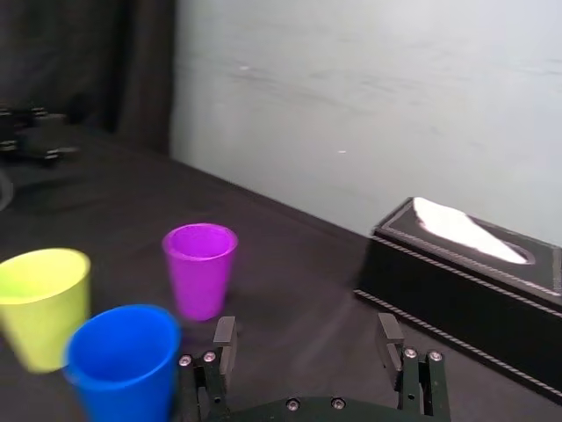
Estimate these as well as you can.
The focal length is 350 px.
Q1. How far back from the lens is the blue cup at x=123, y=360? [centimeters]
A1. Roughly 24.9 cm.

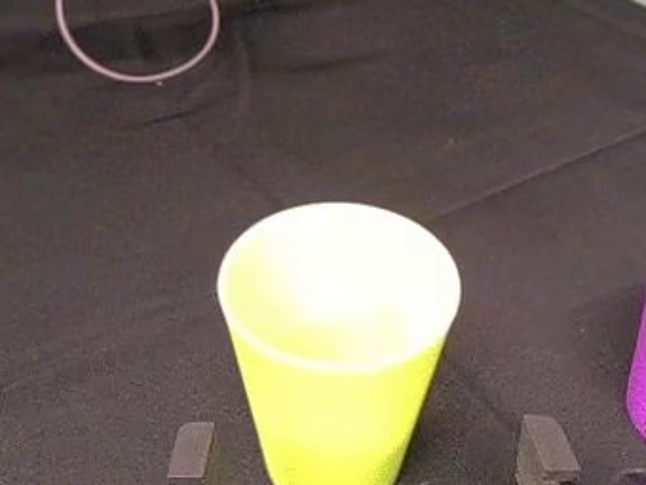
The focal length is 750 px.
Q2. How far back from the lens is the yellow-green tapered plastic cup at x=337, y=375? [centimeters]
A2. Roughly 17.4 cm.

